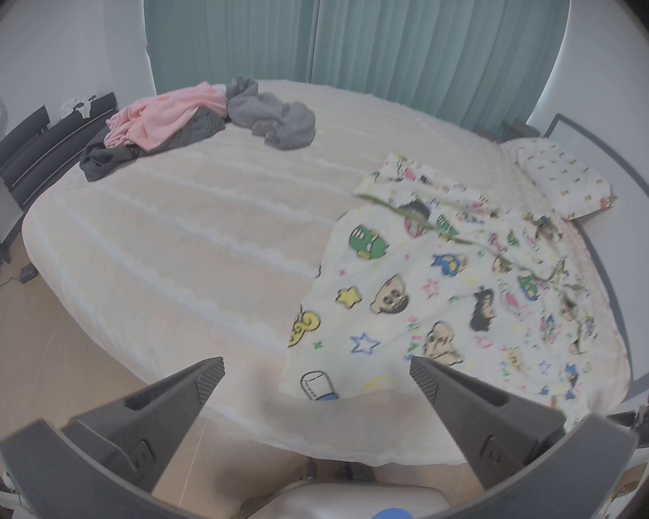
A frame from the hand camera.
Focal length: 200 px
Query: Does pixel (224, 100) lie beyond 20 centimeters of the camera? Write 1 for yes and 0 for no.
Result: 1
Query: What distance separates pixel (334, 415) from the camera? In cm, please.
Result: 13 centimeters
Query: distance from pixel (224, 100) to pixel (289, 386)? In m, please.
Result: 0.62 meters
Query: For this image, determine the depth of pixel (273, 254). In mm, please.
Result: 210 millimeters
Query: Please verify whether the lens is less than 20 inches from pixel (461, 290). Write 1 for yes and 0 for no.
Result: 1
